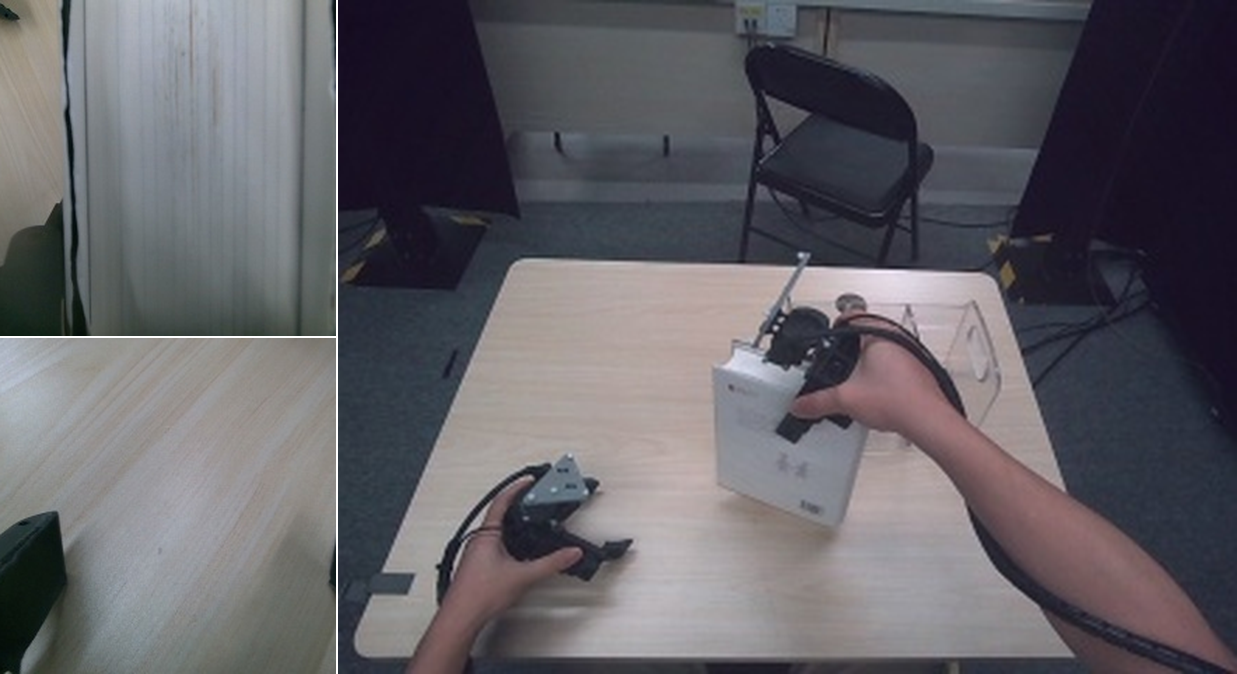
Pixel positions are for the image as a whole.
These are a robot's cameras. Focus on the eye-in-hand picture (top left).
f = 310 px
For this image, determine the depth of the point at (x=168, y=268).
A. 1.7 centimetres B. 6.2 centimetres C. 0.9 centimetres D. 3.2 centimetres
B. 6.2 centimetres
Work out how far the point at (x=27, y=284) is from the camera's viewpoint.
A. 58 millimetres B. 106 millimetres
A. 58 millimetres
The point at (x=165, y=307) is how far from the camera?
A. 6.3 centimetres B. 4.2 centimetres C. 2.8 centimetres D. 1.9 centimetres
A. 6.3 centimetres
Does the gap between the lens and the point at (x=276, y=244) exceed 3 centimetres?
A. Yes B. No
A. Yes
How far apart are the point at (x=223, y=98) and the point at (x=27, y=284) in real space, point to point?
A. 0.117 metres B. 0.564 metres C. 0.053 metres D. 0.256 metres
C. 0.053 metres
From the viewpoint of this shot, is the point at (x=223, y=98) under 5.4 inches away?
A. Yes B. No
A. Yes
